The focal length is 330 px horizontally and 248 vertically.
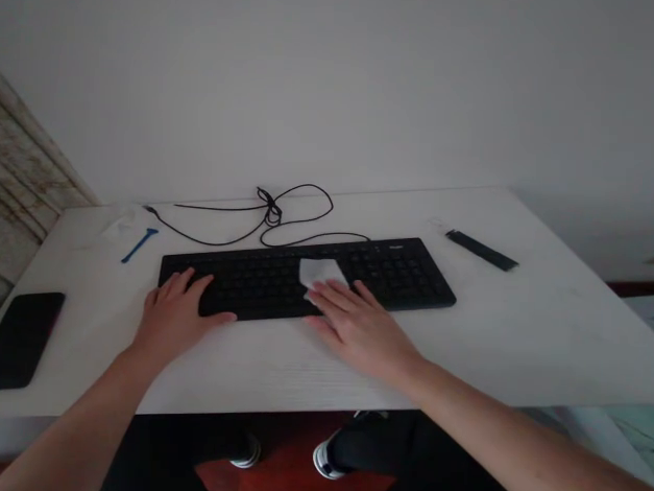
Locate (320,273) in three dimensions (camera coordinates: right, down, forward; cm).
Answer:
(-1.3, 5.2, 49.2)

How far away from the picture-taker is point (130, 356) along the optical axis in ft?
1.047

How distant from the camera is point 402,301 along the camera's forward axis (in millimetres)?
499

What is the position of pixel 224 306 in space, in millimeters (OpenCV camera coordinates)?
(-146, 115, 457)

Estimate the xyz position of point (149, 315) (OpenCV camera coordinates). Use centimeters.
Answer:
(-22.2, 11.8, 38.5)

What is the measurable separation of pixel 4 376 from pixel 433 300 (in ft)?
1.895

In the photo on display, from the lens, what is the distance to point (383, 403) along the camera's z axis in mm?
390

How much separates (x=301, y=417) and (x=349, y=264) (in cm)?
68.2

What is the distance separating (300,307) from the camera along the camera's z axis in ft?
1.528

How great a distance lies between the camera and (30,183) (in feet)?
1.430

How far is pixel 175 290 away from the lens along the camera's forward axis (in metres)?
0.418

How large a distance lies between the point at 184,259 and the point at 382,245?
31.6 centimetres

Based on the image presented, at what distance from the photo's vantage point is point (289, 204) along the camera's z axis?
59.5 cm

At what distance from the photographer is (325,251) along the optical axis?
21.00 inches

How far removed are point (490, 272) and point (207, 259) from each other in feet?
1.379

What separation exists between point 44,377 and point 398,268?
520mm

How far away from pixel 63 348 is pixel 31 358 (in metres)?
0.041

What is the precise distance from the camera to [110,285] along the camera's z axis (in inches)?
18.02
